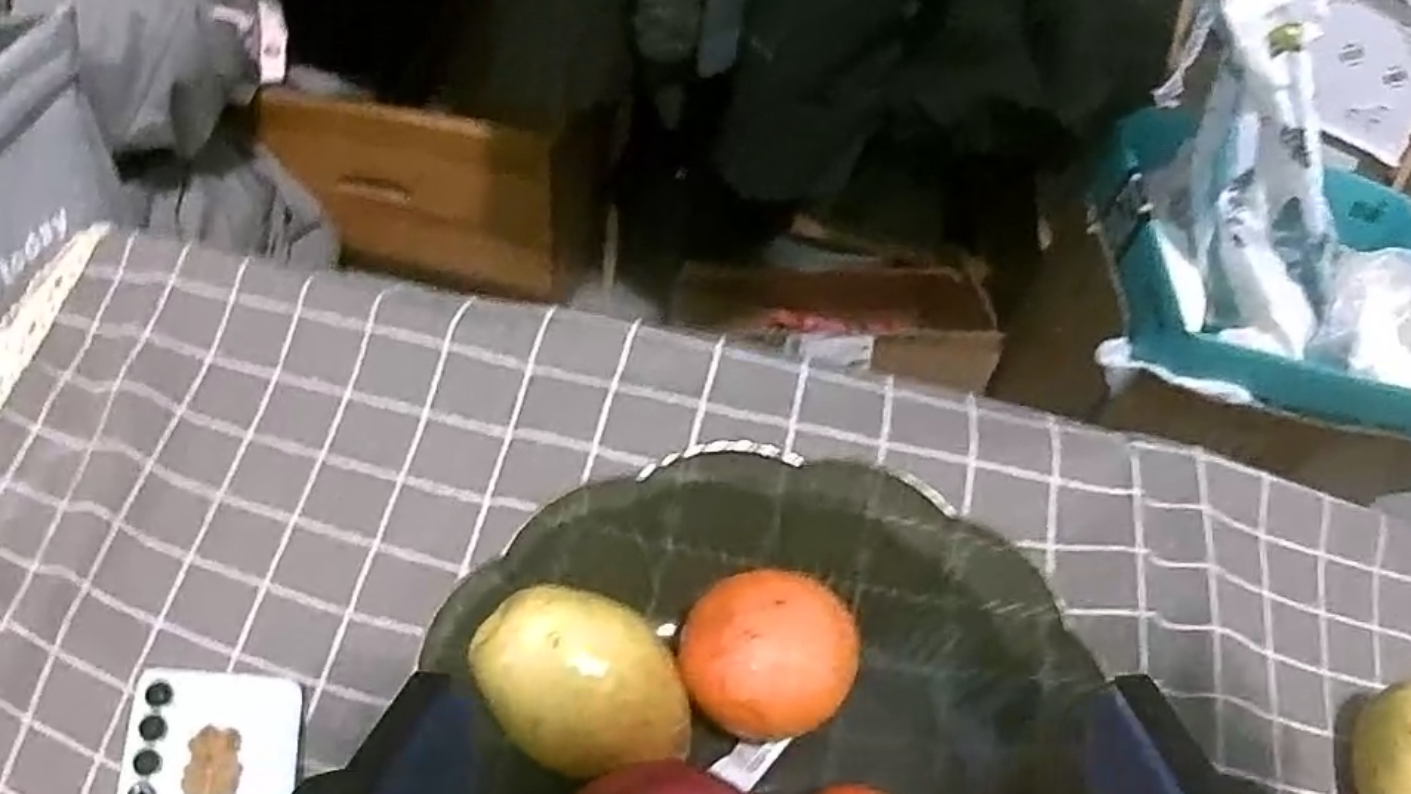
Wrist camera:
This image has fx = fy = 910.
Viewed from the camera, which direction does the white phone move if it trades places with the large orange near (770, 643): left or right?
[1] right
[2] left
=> 1
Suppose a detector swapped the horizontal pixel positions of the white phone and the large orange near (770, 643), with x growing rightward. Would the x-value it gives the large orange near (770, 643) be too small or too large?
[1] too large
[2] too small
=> 2
